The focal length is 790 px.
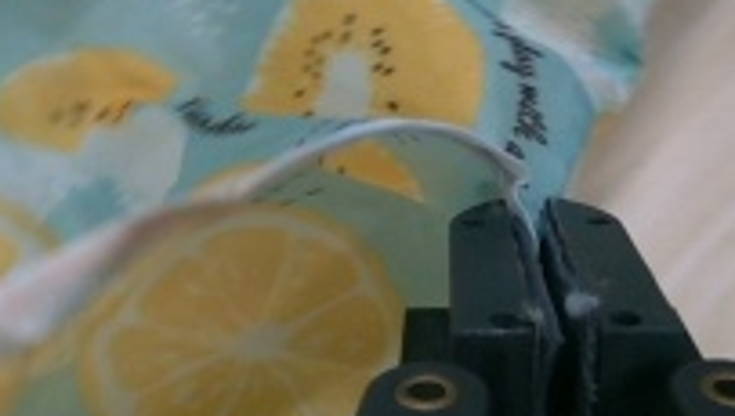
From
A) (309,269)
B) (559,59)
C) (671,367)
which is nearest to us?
(671,367)

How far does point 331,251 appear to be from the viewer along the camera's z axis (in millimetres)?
132

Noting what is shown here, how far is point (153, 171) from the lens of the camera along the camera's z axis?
15.7cm

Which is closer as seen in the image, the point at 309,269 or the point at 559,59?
the point at 309,269

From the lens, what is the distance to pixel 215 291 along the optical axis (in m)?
0.128

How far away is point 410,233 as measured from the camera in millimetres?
133

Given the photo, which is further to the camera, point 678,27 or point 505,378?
point 678,27

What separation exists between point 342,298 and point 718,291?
0.234 feet

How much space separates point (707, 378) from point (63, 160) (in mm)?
132

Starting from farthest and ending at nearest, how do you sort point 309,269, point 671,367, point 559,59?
1. point 559,59
2. point 309,269
3. point 671,367

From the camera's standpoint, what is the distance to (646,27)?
177 millimetres

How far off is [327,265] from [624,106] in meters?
0.077

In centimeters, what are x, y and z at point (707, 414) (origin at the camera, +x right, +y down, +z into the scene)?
(2.9, 1.8, 6.3)

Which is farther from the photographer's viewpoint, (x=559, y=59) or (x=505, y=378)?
(x=559, y=59)

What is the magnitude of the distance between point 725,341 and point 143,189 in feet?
0.364

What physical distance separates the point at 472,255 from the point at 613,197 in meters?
0.069

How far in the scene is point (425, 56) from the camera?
163mm

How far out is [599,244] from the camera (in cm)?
9.3

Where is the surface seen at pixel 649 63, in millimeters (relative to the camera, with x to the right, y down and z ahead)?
(64, -33, 171)

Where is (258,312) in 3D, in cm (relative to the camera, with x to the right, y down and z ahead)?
(-1.7, 1.7, 12.7)

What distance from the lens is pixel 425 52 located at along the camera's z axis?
0.164 metres

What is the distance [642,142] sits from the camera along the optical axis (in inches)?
6.28

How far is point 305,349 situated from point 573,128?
7.3cm
